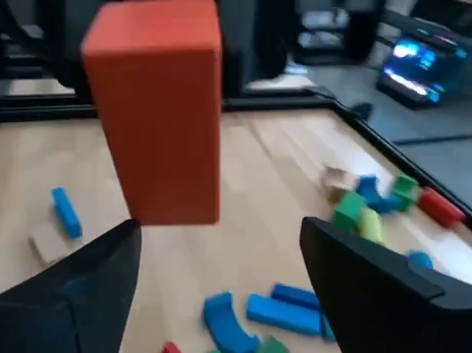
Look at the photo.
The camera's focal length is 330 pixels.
Question: Is the tool tip left of the red block? True or false?
Answer: false

